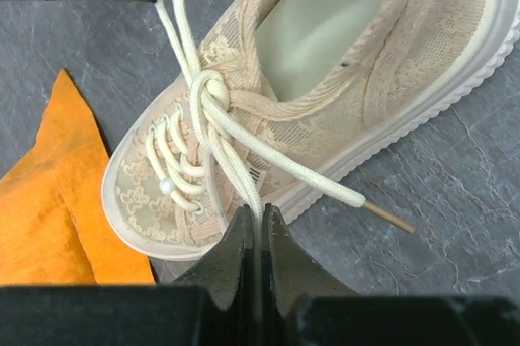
What's the approach-axis offset to the shoe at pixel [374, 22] from the fingertips? Roughly is fine.
Answer:
0.01 m
How far to the left or right of where the gripper is pointing is the shoe?
a. 0.03 m to the right b. 0.03 m to the left
Answer:
a
